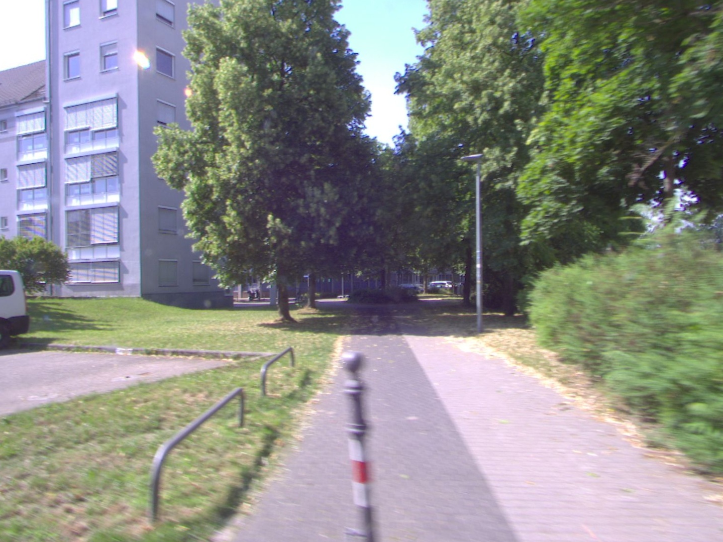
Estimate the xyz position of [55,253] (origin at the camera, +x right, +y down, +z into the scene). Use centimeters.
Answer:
(-1627, -89, 2606)

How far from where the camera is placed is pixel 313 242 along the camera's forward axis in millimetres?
14597

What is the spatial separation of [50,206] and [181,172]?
2104 centimetres

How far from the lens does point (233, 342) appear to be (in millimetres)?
11328

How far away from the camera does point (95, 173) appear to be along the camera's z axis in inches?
1166

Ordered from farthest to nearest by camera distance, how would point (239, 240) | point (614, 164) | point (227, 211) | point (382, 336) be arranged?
1. point (227, 211)
2. point (239, 240)
3. point (382, 336)
4. point (614, 164)

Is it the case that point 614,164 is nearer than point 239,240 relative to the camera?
Yes

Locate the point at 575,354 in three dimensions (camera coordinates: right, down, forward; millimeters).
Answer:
(2762, 1039, 6386)

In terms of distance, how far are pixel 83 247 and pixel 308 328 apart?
69.3ft

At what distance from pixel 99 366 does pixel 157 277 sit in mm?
21816

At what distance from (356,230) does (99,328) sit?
891cm

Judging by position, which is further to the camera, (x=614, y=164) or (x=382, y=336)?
(x=382, y=336)

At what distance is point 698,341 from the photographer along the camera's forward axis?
423cm

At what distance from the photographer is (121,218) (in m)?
28.7

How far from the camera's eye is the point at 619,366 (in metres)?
5.60

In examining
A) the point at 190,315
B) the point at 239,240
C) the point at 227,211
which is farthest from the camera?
the point at 190,315

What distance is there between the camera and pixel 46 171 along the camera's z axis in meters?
31.0

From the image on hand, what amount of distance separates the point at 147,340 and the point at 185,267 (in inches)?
789

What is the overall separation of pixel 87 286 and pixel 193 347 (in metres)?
23.5

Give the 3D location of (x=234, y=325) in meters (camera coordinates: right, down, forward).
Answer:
(-4.30, 1.77, 16.65)

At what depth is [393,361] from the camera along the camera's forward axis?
8.88 metres

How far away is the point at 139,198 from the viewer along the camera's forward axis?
28.2 m

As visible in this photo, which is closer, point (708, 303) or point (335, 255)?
point (708, 303)
